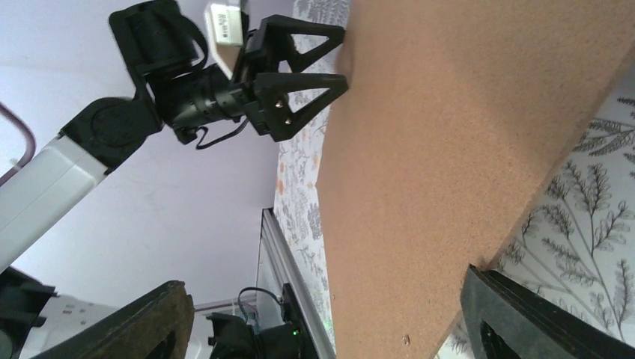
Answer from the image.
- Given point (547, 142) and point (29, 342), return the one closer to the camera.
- Point (547, 142)
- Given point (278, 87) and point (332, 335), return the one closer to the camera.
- Point (278, 87)
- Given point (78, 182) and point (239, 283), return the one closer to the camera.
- Point (78, 182)
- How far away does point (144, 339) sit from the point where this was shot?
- 0.071 m
